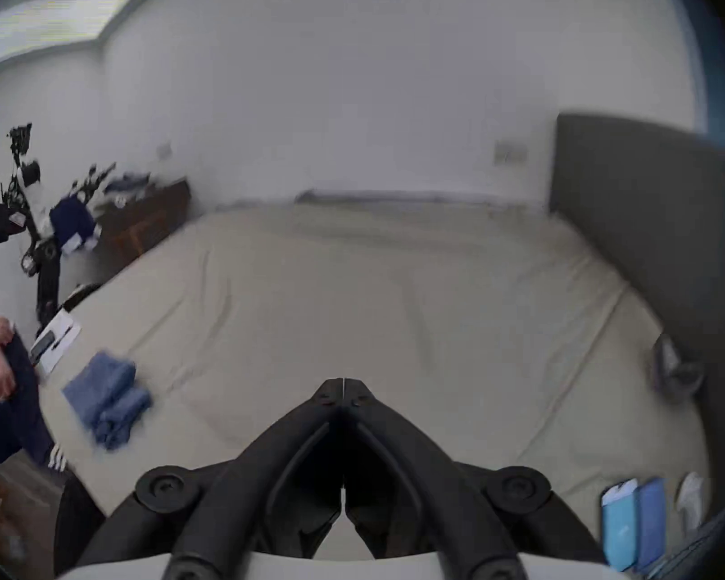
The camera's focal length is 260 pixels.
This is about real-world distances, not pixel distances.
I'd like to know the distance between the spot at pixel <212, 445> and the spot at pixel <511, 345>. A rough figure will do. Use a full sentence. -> The spot at pixel <212, 445> and the spot at pixel <511, 345> sit about 56 centimeters from each other.
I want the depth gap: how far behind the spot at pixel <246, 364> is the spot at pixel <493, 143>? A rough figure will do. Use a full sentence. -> From the viewpoint, the spot at pixel <493, 143> is farther than the spot at pixel <246, 364> by approximately 57 centimeters.
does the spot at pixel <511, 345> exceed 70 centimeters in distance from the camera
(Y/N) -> N
